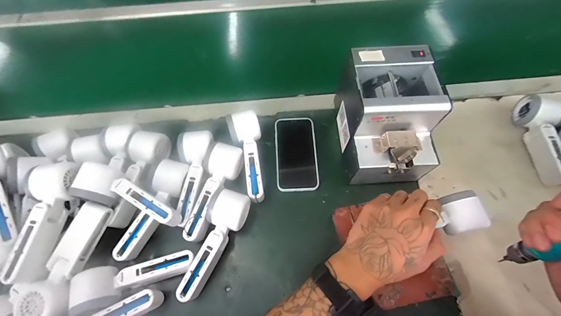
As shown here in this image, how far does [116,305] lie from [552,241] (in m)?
0.503

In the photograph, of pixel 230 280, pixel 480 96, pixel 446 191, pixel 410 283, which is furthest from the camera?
pixel 480 96

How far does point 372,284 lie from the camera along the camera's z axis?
0.300 meters

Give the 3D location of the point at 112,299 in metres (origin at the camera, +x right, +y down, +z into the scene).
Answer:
(-0.233, 0.196, 0.363)

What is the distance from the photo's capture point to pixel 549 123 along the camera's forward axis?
1.488 ft

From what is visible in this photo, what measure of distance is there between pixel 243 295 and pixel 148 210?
7.38 inches

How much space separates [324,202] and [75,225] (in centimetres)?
37.9

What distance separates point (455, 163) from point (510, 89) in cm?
22.3

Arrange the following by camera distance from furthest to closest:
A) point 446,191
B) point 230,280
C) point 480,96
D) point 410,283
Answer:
point 480,96, point 446,191, point 230,280, point 410,283

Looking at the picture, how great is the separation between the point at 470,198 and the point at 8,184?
65.5 cm

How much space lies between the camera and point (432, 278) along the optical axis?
35.8 centimetres

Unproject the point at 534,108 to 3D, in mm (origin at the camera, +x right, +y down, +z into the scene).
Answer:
(459, -90, 473)

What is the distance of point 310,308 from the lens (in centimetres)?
29.3

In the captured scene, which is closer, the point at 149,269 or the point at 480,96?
the point at 149,269

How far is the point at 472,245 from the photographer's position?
1.342ft

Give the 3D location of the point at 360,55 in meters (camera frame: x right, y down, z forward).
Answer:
(0.120, -0.154, 0.394)

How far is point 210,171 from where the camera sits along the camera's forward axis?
1.420ft

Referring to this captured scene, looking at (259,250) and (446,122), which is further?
(446,122)

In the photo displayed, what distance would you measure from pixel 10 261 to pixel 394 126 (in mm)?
554

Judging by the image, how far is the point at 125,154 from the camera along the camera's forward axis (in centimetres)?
44.4

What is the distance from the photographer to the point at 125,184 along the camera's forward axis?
14.74 inches

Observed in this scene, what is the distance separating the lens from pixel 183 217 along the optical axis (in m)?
0.402

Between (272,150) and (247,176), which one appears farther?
(272,150)
